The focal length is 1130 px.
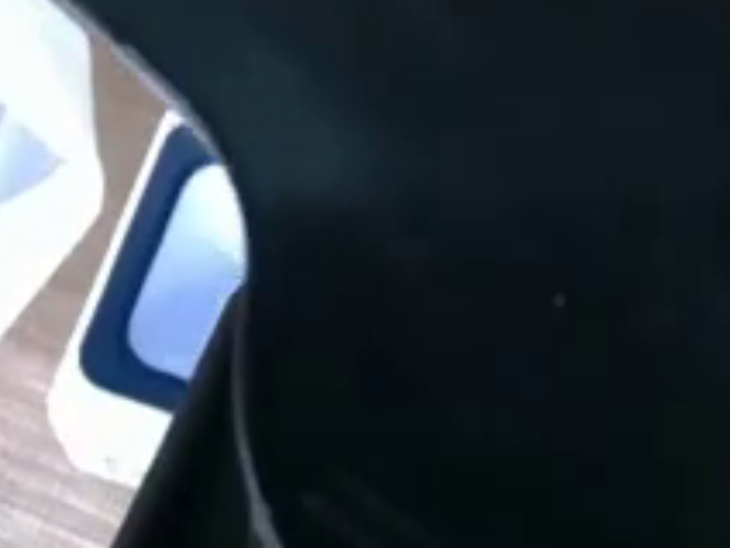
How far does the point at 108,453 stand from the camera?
340 millimetres

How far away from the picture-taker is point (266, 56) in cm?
6.6

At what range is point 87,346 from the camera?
1.091 feet

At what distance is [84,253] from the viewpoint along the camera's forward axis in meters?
0.401

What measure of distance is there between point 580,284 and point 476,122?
11 mm

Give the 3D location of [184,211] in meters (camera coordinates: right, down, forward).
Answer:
(-0.055, -0.019, 0.344)

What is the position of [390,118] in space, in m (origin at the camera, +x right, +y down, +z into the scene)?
(0.001, -0.009, 0.064)

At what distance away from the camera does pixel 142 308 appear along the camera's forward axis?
336mm

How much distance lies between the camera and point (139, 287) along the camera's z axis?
0.338 meters

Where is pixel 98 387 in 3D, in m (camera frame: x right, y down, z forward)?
(-0.078, 0.033, 0.328)

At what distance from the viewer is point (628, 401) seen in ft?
0.187

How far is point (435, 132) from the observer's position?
0.208ft

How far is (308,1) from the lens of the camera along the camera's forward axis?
0.218 ft
